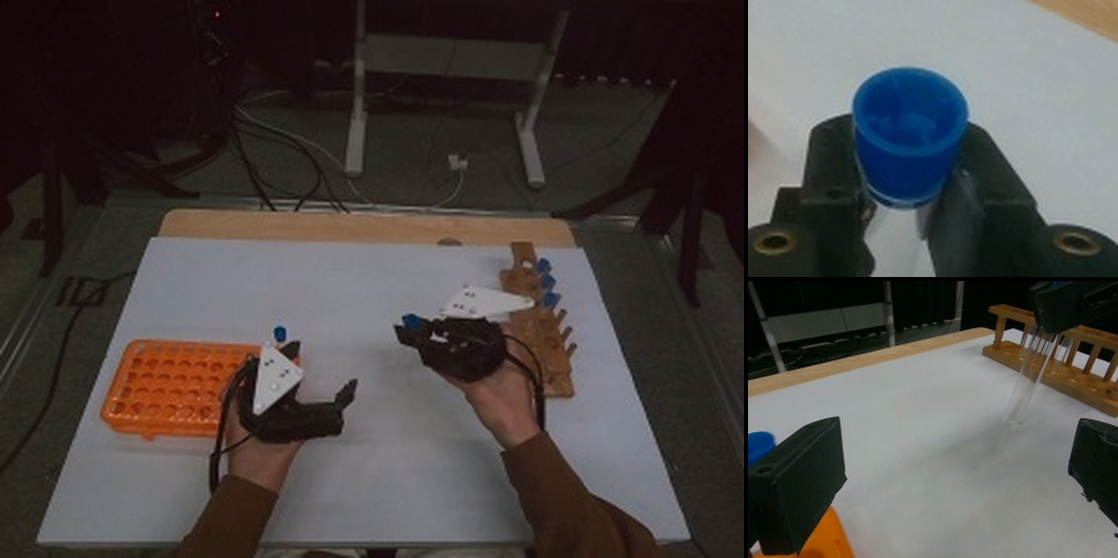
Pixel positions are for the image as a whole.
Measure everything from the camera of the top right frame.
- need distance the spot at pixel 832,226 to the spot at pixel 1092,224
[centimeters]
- about 23.5 cm
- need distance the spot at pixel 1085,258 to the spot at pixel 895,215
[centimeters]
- about 3.2 cm
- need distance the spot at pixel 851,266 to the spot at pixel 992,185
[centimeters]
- about 2.4 cm
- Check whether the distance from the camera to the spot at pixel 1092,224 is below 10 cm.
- nope
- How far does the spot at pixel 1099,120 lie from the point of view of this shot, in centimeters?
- about 34.1 cm
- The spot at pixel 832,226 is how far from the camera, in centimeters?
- about 7.5 cm
